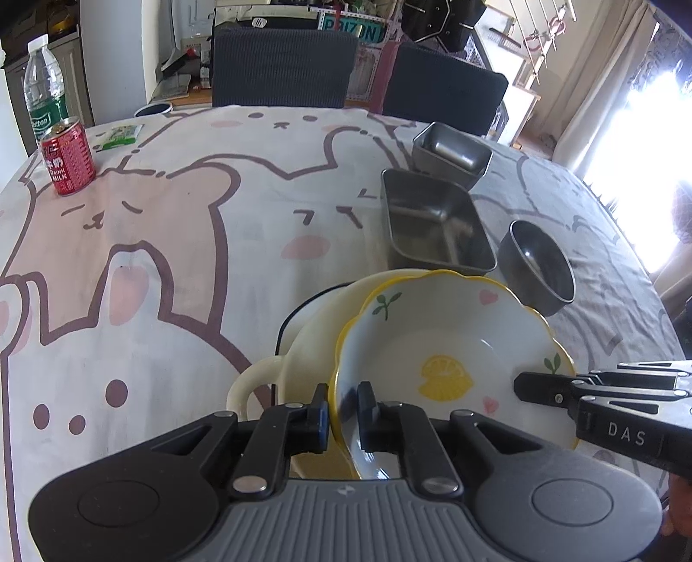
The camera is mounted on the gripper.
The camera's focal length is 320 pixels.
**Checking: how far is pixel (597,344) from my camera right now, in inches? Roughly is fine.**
Around 12in.

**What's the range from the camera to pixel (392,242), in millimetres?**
Its depth is about 261mm.

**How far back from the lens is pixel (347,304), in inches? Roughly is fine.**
Close to 7in.

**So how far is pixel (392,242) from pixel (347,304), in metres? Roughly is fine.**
About 0.11m apart.

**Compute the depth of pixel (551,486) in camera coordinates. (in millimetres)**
52mm or so.

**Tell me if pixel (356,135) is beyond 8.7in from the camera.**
yes

